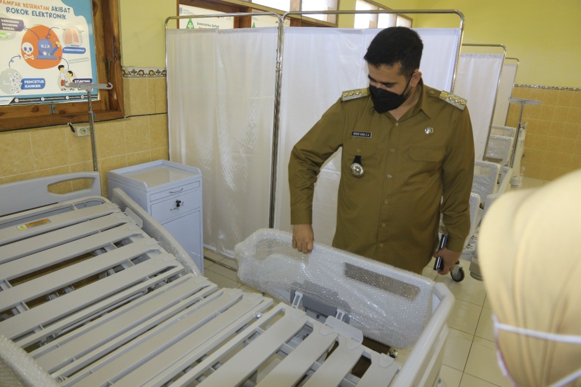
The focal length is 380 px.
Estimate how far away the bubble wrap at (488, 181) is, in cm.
339.3
